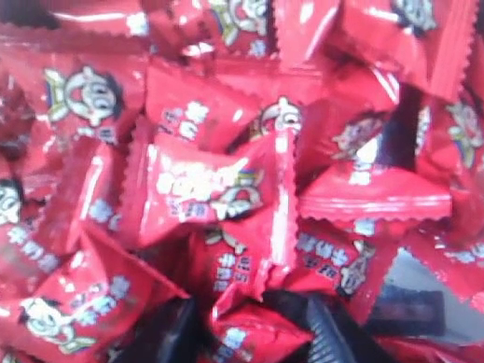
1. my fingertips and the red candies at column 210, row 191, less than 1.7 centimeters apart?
No.
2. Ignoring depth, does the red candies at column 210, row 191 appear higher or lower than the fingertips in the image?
Higher.
